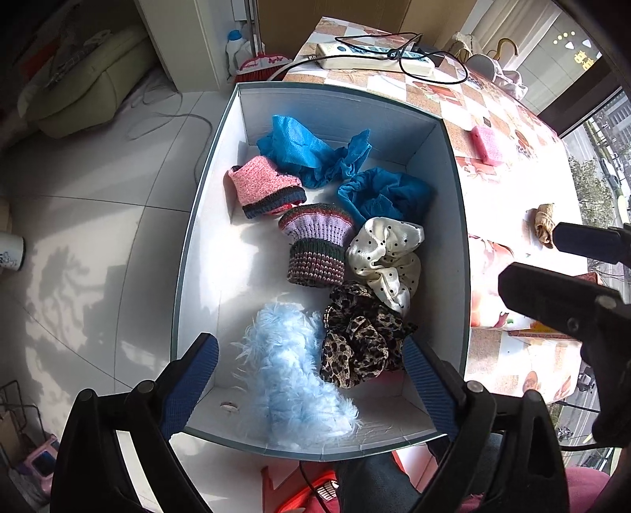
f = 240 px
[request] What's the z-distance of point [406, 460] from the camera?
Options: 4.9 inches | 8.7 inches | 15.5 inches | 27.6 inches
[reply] 27.6 inches
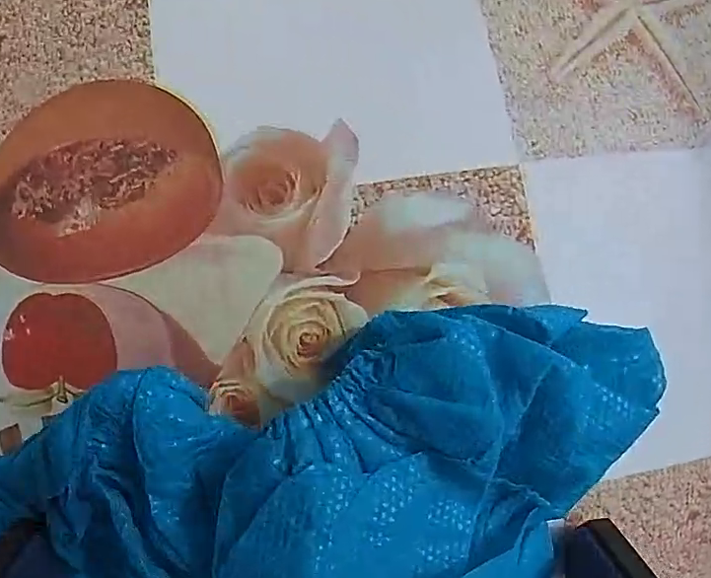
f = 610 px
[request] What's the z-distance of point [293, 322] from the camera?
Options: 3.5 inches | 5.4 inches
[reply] 5.4 inches
